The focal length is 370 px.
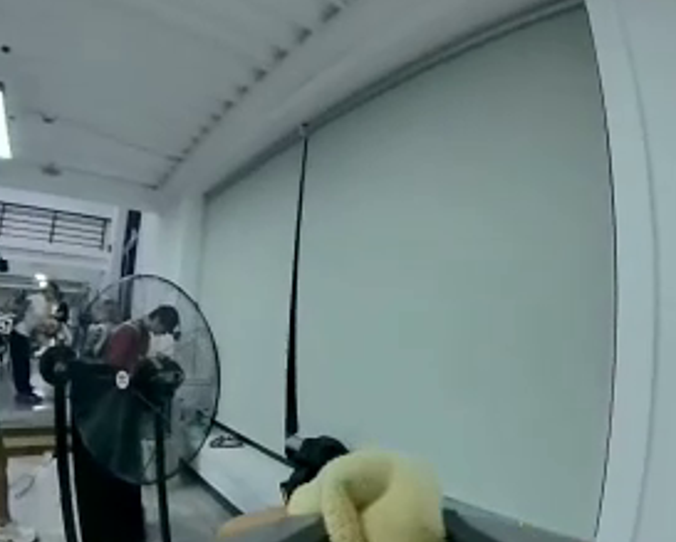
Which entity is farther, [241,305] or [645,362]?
[241,305]

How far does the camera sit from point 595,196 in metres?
1.023

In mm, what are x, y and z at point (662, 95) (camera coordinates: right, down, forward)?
(843, -519, 762)

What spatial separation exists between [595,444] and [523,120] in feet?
3.832

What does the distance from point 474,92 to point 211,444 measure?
288.9cm

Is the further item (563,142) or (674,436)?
(563,142)

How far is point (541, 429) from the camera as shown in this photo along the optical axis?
1.018m

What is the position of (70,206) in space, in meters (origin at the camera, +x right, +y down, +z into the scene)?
(-5.581, -1.473, 7.254)

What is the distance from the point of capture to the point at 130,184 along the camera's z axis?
4356mm

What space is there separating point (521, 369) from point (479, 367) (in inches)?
6.58

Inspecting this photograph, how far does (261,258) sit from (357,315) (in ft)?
3.797

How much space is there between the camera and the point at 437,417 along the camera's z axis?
135.3 centimetres

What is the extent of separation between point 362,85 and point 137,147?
100.72 inches

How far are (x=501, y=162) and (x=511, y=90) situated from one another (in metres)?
0.312

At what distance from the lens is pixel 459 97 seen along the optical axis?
1546 mm

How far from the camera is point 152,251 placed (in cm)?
469.7

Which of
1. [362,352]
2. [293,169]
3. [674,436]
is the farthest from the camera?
[293,169]

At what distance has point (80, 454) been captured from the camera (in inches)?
61.52

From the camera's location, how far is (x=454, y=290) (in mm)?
1400

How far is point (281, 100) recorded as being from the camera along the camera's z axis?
238.9 cm

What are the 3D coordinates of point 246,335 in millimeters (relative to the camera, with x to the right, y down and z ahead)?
(-688, 465, 2756)

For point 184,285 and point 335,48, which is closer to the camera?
point 335,48

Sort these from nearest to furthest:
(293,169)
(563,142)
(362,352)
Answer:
(563,142) < (362,352) < (293,169)
